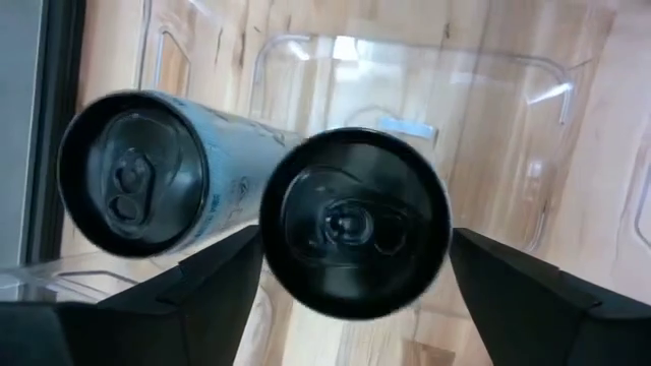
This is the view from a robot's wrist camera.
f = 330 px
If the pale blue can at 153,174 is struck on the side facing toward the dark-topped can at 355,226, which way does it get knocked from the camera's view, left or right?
left
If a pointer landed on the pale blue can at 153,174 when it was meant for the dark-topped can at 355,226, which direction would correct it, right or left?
right
